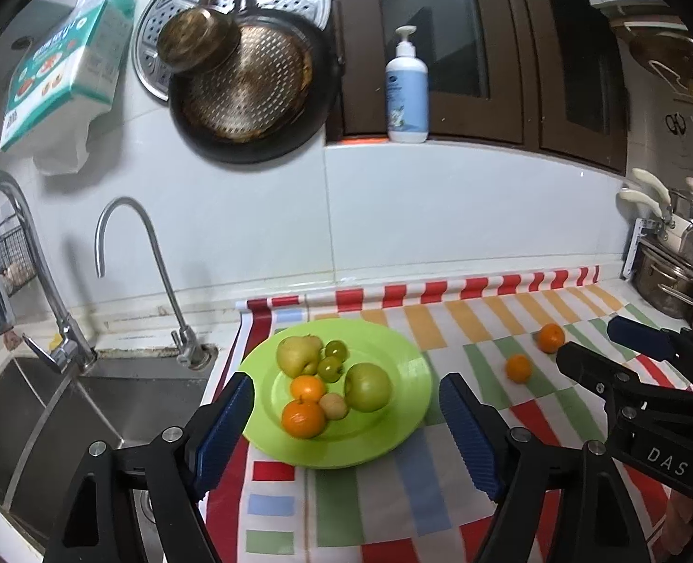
Measured from the camera, the surface at (578, 237) is 45.3 cm away.
The nearer to the camera, of the surface at (206, 502) and the surface at (594, 255), is the surface at (206, 502).
The surface at (380, 82) is at a depth of 37.8 cm.
For the surface at (421, 340) versus the surface at (281, 396), the deeper object is the surface at (421, 340).
From the lens, the surface at (569, 382) is about 27.0 cm away.
